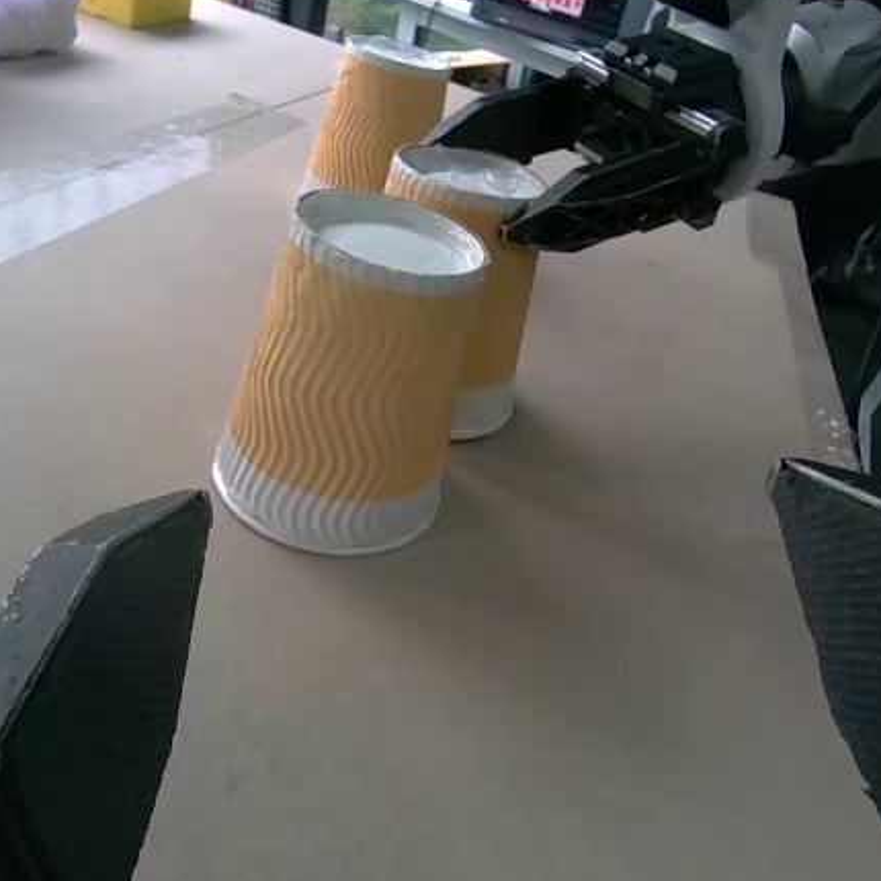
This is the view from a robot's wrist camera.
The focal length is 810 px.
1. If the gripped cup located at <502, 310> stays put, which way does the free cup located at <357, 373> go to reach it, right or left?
right
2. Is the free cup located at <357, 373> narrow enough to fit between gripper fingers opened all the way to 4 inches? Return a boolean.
true
